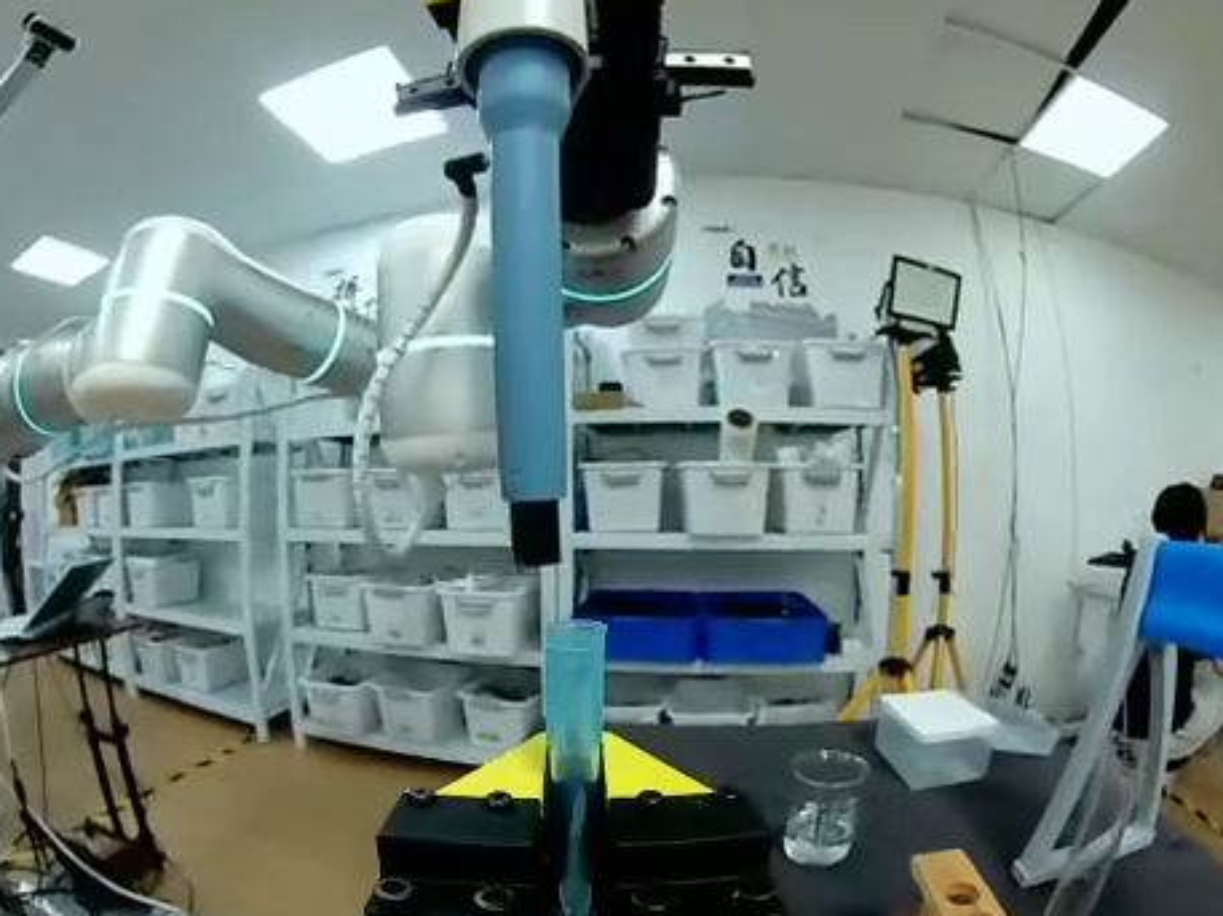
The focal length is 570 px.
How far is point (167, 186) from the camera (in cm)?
181.9
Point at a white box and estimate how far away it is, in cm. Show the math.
Location: (624, 491)
Edge pixels: (587, 496), (662, 496)
Apparent span = 662 - 587 = 75 px
Physical span: about 25.2 cm
Depth = focal length * physical span / apparent span = 570 * 25.2 / 75 = 191.5 cm
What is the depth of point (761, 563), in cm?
230.8
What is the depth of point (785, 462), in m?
1.743
